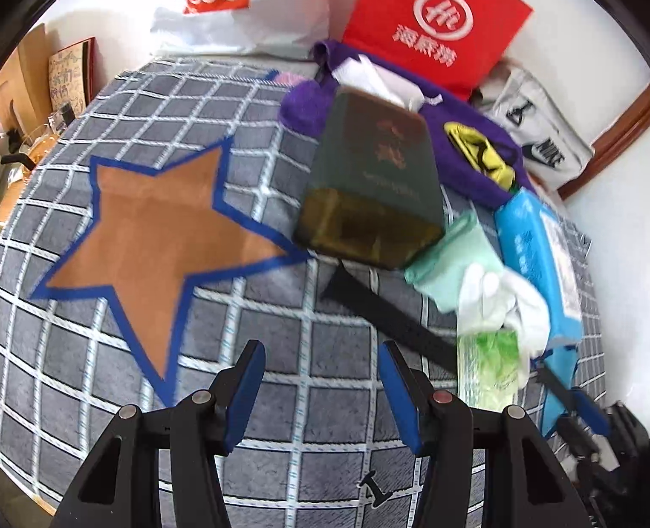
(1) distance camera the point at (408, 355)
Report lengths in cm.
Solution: About 16.0 centimeters.
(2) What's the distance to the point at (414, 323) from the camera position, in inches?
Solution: About 6.8 inches.
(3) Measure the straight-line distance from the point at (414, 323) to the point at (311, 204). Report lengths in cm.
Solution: About 10.7 centimeters.
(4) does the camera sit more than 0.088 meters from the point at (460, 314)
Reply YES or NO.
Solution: YES.
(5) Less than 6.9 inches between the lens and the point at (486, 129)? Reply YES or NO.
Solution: NO.
